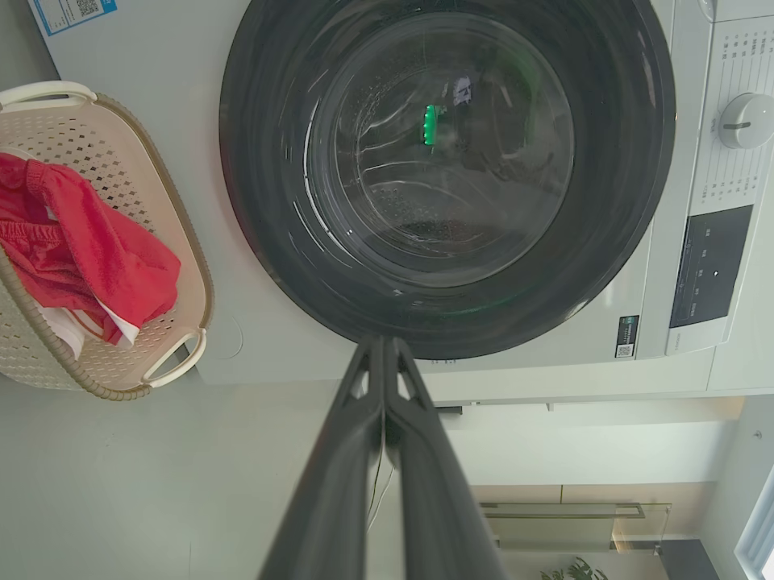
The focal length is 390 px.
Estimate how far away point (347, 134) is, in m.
0.47
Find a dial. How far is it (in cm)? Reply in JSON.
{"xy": [749, 121], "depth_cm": 39.6}
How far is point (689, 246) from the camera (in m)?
0.46
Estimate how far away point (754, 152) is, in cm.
41.4
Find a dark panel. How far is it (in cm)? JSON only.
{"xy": [707, 266], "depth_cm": 46.7}
